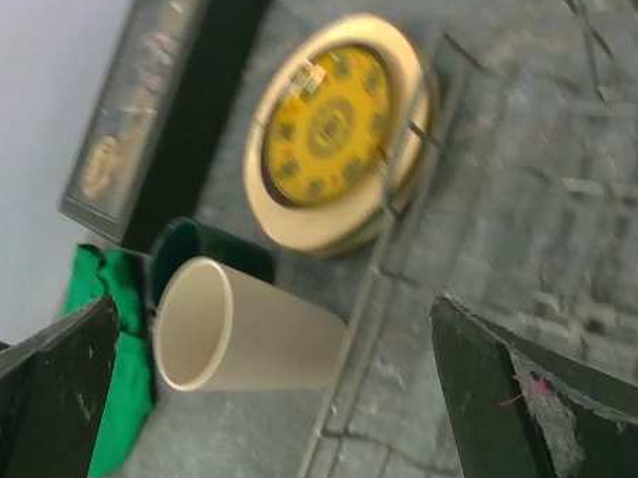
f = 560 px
Compare point (224, 447) with point (184, 292): which one is closer to the camera? Answer in a sentence.

Of point (184, 292) and point (224, 447), the one nearer the lens is point (184, 292).

Compare point (131, 98) with point (390, 390): which one is closer to the camera? Answer in a sentence.

Of point (390, 390) and point (131, 98), the one nearer the lens is point (390, 390).

Compare point (87, 263) with point (291, 175): which one is closer to the camera? Answer in a sentence.

Of point (291, 175) and point (87, 263), the one nearer the lens is point (291, 175).

Point (168, 423): less than 0.8 meters from camera?

Yep.

how far between point (224, 447) and point (390, 390)
Answer in a sentence.

A straight line from point (224, 447) to point (390, 390) would be 0.193 meters long.

Taking depth into account, what's the distance between point (291, 175) and point (184, 292)? Answer in a sentence.

From point (291, 175) to point (184, 292) it is 0.155 meters.

How much is the distance from point (168, 423) to point (87, 263)? Answer in a sentence.

Going straight from point (168, 423) to point (87, 263) covers 0.280 meters.

